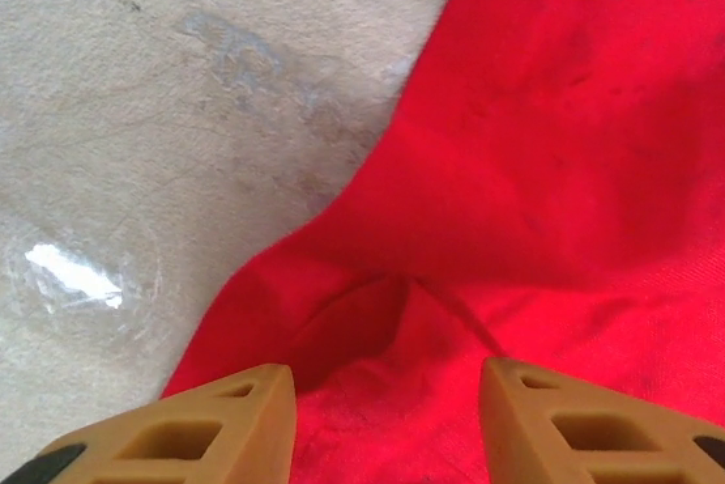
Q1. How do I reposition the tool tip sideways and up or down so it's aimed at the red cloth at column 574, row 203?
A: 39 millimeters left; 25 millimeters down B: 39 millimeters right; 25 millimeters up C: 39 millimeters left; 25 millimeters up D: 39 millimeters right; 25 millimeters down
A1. B

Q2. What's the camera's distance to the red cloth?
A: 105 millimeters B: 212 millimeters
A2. A

